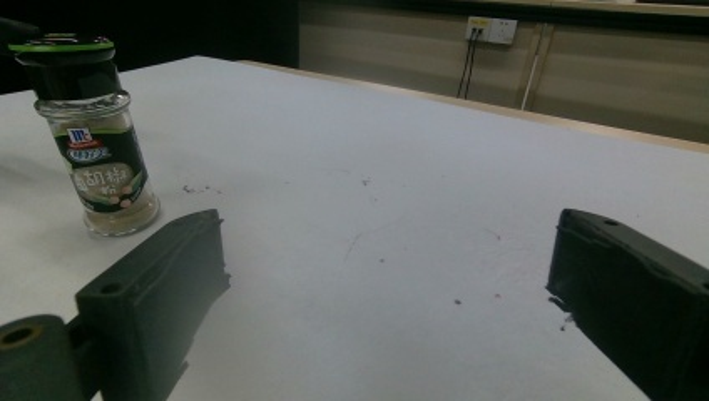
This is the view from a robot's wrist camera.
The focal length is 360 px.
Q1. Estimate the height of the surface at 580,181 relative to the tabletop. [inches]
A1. 0.0 inches

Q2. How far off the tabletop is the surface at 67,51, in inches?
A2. 4.1 inches

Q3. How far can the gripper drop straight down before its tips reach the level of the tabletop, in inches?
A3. 2.9 inches

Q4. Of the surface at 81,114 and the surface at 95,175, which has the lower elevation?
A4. the surface at 95,175

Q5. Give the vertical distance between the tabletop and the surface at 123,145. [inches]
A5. 2.1 inches

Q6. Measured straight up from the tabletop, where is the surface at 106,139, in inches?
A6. 2.3 inches

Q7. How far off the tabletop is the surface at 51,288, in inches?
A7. 0.0 inches

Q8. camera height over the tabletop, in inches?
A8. 5.4 inches

